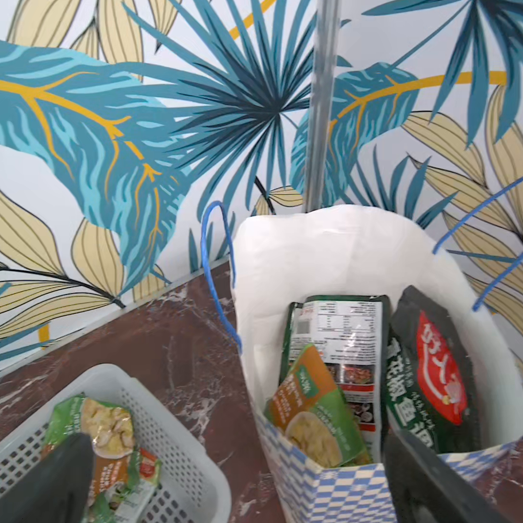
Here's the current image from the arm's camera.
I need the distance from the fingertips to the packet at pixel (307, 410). 0.355 meters
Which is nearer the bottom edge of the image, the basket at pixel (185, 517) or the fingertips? the basket at pixel (185, 517)
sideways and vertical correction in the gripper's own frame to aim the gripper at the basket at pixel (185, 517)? 0.067 meters left, 0.375 meters down
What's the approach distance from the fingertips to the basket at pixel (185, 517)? 0.169 meters
